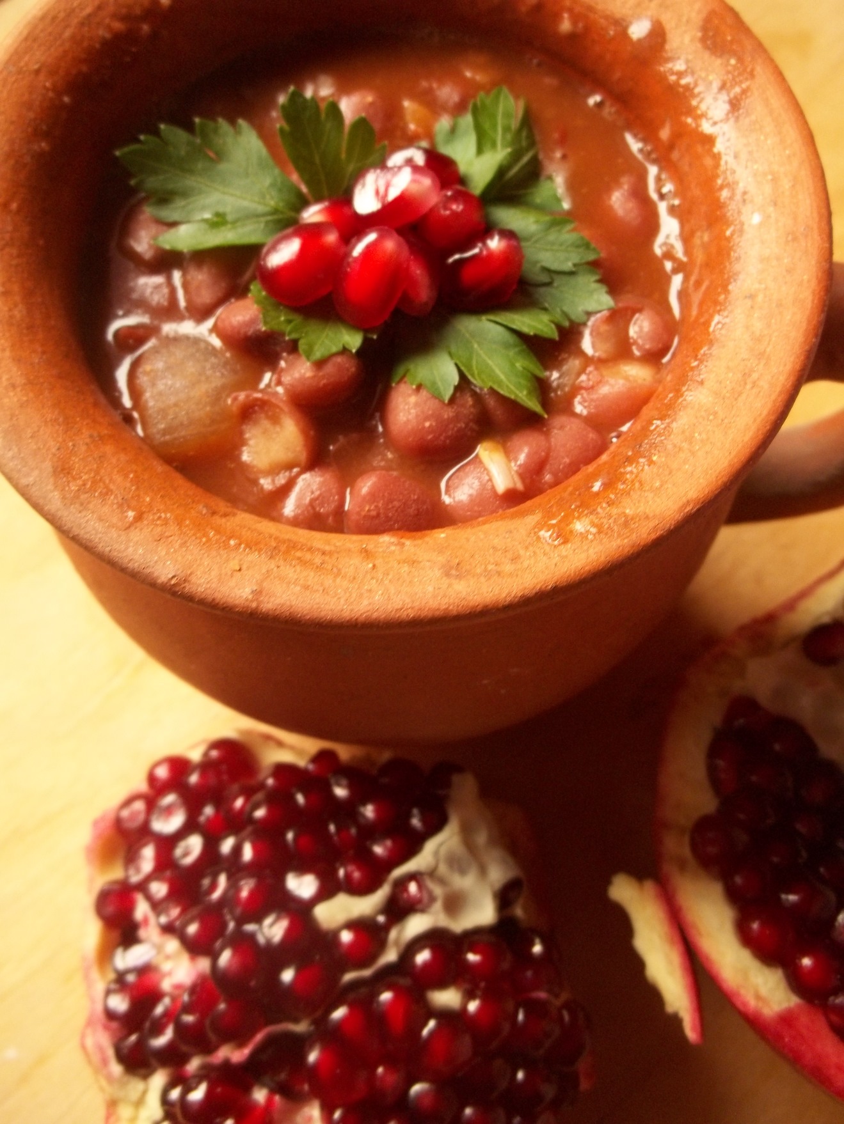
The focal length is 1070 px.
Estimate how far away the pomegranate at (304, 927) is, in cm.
17.5
